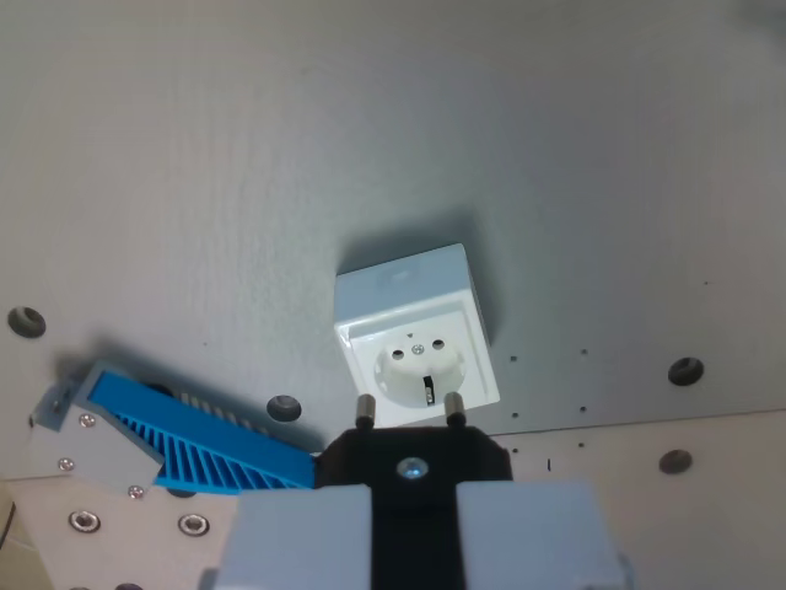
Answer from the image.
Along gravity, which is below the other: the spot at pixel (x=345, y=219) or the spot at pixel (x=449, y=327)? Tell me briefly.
It's the spot at pixel (x=345, y=219).
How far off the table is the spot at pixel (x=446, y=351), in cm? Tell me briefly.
It's 3.4 centimeters up.
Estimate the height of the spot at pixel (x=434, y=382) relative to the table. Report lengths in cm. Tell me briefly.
It's 3.5 centimeters up.
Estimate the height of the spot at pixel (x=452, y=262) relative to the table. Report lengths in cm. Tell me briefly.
It's 1.8 centimeters up.
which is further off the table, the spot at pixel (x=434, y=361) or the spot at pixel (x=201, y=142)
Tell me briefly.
The spot at pixel (x=434, y=361) is higher.
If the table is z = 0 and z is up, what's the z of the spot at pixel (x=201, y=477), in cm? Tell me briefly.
It's 2.9 centimeters up.
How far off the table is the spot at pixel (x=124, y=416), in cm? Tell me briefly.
Its height is 2.8 centimeters.
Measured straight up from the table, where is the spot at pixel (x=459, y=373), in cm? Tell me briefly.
It's 4.3 centimeters up.
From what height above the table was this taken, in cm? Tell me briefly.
It's 31.3 centimeters up.
